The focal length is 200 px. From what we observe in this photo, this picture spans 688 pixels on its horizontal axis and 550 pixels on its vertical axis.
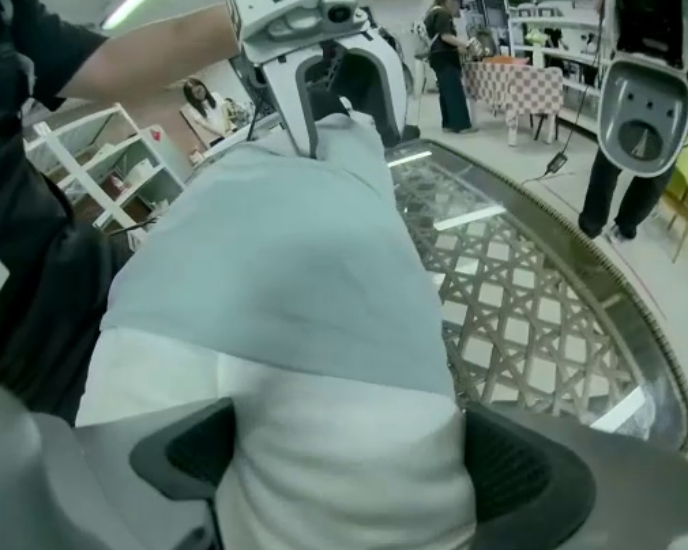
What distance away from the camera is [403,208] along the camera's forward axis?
11.77 inches

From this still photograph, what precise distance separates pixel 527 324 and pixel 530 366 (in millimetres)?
39

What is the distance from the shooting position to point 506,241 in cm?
20.4

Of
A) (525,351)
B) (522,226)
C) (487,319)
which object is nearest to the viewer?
(525,351)

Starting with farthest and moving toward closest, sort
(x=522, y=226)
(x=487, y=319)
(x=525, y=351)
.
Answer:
(x=522, y=226), (x=487, y=319), (x=525, y=351)

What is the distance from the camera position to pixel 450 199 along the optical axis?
11.03 inches

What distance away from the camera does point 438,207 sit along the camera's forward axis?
0.277 metres

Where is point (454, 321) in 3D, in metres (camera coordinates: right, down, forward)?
(0.100, 0.041, 0.170)

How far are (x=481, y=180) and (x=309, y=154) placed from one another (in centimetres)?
27.4

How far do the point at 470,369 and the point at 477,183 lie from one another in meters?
0.282

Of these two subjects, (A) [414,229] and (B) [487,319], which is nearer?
(B) [487,319]

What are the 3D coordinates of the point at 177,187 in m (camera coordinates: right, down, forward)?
(-1.850, -1.050, 1.905)

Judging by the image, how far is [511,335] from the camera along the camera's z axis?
0.468ft

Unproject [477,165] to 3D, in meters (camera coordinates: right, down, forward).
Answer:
(0.223, -0.192, 0.301)

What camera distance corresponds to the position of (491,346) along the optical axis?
0.145 metres

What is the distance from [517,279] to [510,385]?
0.107 metres

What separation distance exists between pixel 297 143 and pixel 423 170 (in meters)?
0.277

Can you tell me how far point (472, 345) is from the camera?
0.151m

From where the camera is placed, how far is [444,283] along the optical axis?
0.199 m

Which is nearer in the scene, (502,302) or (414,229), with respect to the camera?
(502,302)

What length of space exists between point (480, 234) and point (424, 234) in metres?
0.068

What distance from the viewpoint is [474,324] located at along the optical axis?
162 millimetres
